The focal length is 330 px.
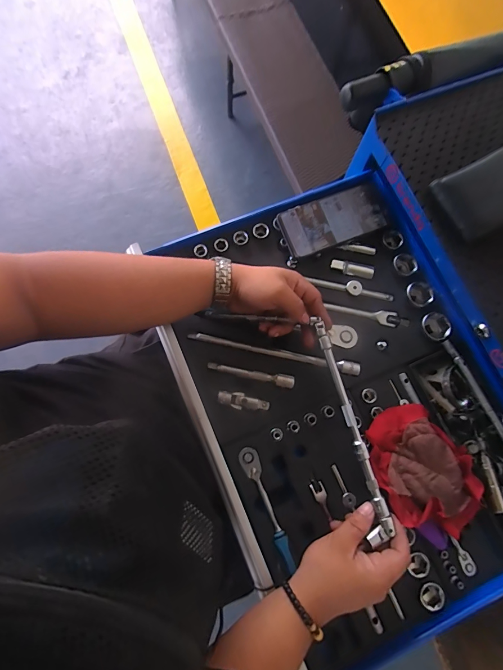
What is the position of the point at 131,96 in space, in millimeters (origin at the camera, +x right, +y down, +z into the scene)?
(-578, -1150, 1605)

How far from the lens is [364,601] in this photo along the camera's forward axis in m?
0.34

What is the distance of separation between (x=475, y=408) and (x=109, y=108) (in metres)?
1.92

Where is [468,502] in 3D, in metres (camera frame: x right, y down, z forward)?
(0.279, 0.215, 0.428)

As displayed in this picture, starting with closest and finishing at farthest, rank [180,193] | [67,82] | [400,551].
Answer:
[400,551], [180,193], [67,82]

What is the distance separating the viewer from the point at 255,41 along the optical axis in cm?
118.2

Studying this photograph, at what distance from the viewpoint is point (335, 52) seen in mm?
1313

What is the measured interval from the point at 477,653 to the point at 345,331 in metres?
1.49

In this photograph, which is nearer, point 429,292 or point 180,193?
point 429,292

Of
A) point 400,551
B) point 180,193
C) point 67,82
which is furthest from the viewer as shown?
point 67,82

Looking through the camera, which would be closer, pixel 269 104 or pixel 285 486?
pixel 285 486

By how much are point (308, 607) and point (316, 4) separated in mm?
1811

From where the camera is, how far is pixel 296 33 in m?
1.17

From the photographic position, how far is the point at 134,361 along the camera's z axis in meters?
0.47

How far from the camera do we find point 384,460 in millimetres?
427

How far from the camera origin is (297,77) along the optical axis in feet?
3.86

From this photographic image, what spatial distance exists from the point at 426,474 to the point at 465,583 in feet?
0.45

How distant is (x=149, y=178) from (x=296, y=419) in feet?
4.66

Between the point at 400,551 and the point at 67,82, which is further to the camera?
the point at 67,82

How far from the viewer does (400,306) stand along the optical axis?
494 millimetres

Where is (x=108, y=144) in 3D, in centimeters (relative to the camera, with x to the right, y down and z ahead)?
(-65.9, -88.0, 154.0)

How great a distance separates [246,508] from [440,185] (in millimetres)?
476

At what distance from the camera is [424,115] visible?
0.47 m
